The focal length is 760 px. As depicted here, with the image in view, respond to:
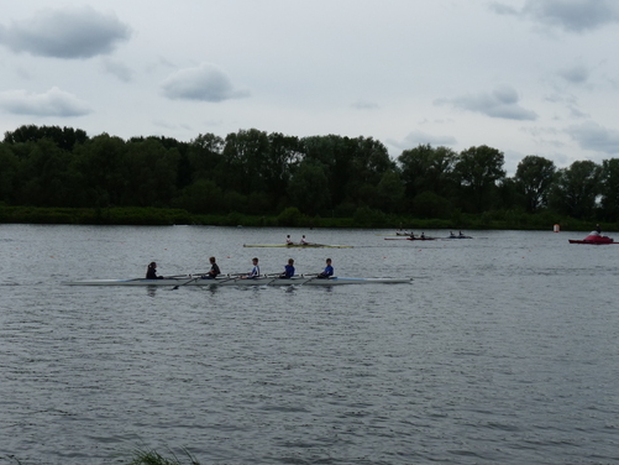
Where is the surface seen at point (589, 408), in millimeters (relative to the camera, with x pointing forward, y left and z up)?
(15004, -5543, -3483)

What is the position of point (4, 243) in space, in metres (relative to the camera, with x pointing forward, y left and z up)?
(70.74, 28.69, -1.00)

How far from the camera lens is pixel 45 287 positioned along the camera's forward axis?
36.3 m

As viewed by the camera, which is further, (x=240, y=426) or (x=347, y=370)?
(x=347, y=370)

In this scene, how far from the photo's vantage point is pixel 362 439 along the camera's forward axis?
42.2ft

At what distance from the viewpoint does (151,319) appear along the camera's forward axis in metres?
26.6

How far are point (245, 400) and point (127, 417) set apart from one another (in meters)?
2.45

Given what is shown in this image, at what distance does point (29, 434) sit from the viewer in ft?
42.2

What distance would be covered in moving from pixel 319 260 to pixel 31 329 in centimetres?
3440

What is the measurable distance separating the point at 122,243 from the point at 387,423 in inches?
2545

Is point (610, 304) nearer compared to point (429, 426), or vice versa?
point (429, 426)

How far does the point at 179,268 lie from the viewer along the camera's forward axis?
47.4m

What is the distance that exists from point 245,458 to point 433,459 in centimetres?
296

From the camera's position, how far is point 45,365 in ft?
60.6

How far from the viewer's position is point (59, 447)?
40.3 feet

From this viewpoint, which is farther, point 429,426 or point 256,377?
point 256,377

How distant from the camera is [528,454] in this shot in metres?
12.2

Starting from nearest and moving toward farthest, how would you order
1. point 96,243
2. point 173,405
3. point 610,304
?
point 173,405, point 610,304, point 96,243

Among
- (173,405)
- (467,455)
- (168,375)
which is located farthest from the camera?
(168,375)

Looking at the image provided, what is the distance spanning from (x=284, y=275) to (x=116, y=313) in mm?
9717

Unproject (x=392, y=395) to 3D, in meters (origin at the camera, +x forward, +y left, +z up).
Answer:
(15.95, -1.75, -3.43)

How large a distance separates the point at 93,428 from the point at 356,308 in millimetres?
18560

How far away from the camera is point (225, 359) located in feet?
64.5
